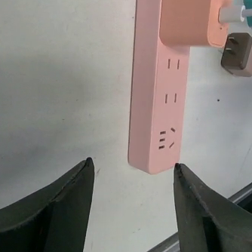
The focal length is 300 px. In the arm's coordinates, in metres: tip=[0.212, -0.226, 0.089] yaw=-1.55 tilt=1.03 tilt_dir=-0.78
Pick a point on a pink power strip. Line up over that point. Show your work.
Pink power strip: pixel (161, 64)
Where the gripper would land: (47, 140)
Gap right in the image ~ 0.084 m
Gap up in the image ~ 0.050 m
Image right, in the arm's axes = (cos(yaw), sin(yaw)) = (cos(-1.55), sin(-1.55)) = (0.021, -1.000)
Image up, in the arm's axes = (-sin(yaw), cos(yaw)) = (1.000, 0.021)
Move = gap right * image right + gap up * image up = 0.084 * (0.021, -1.000) + 0.050 * (1.000, 0.021) = (0.052, -0.083) m
Goal = tip + move = (0.212, -0.226) + (0.052, -0.083) = (0.264, -0.309) m
Length of the move = sqrt(0.052**2 + (-0.083)**2) = 0.098 m
Lined up already (within 0.02 m)? 0.098 >= 0.02, so no
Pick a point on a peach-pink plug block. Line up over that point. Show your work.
Peach-pink plug block: pixel (194, 13)
Where the gripper would land: (47, 140)
Gap right in the image ~ 0.080 m
Gap up in the image ~ 0.084 m
Image right, in the arm's axes = (cos(yaw), sin(yaw)) = (cos(-1.55), sin(-1.55)) = (0.021, -1.000)
Image up, in the arm's axes = (-sin(yaw), cos(yaw)) = (1.000, 0.021)
Move = gap right * image right + gap up * image up = 0.080 * (0.021, -1.000) + 0.084 * (1.000, 0.021) = (0.086, -0.078) m
Goal = tip + move = (0.212, -0.226) + (0.086, -0.078) = (0.298, -0.304) m
Length of the move = sqrt(0.086**2 + (-0.078)**2) = 0.116 m
Lined up already (within 0.02 m)? 0.116 >= 0.02, so no
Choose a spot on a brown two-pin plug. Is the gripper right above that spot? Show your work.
Brown two-pin plug: pixel (241, 53)
Where the gripper would land: (47, 140)
Gap right in the image ~ 0.235 m
Gap up in the image ~ 0.061 m
Image right, in the arm's axes = (cos(yaw), sin(yaw)) = (cos(-1.55), sin(-1.55)) = (0.021, -1.000)
Image up, in the arm's axes = (-sin(yaw), cos(yaw)) = (1.000, 0.021)
Move = gap right * image right + gap up * image up = 0.235 * (0.021, -1.000) + 0.061 * (1.000, 0.021) = (0.066, -0.234) m
Goal = tip + move = (0.212, -0.226) + (0.066, -0.234) = (0.278, -0.460) m
Length of the move = sqrt(0.066**2 + (-0.234)**2) = 0.243 m
Lined up (within 0.02 m)? 0.243 >= 0.02, so no
